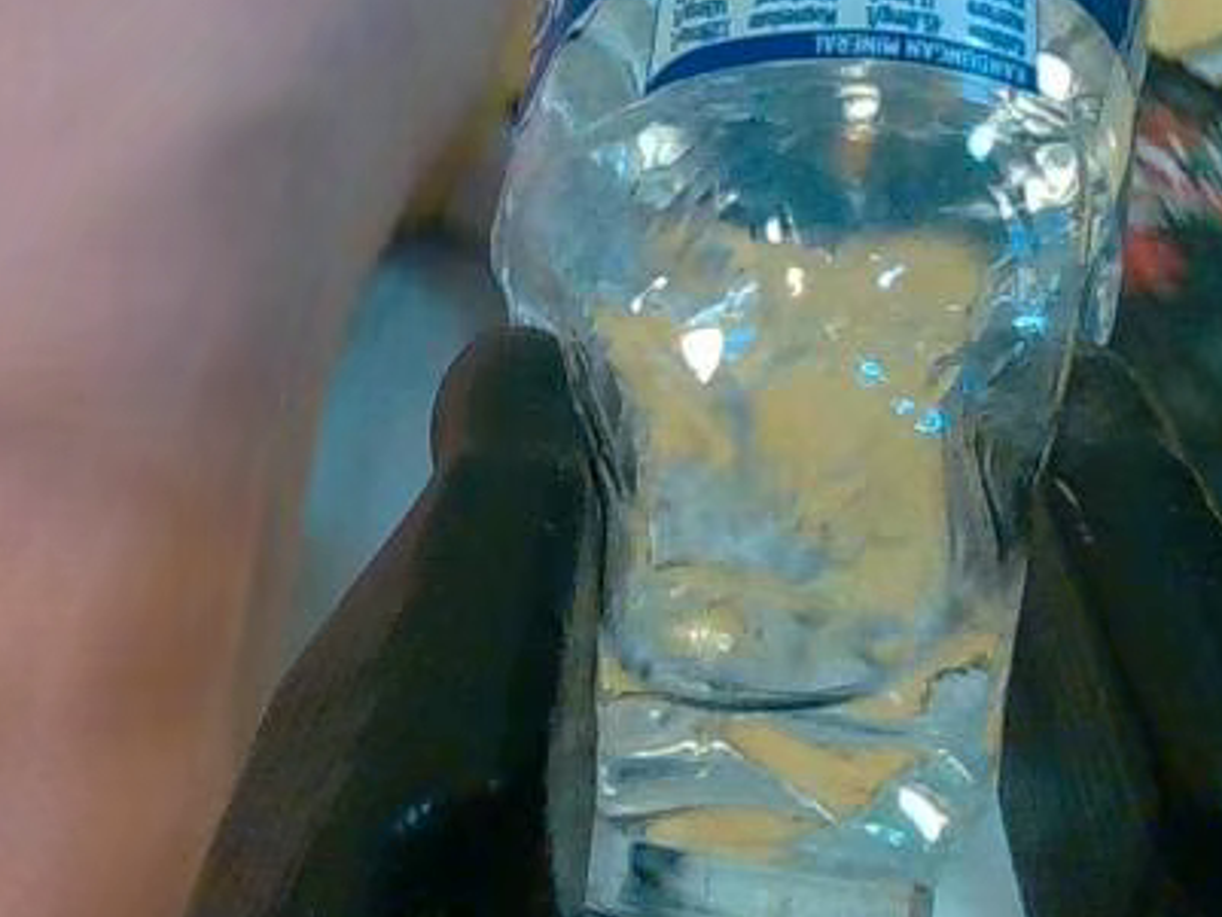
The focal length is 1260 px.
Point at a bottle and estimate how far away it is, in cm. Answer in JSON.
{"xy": [809, 217], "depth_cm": 9.1}
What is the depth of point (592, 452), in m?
0.091
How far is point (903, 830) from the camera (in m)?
0.094
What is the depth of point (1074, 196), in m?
0.093
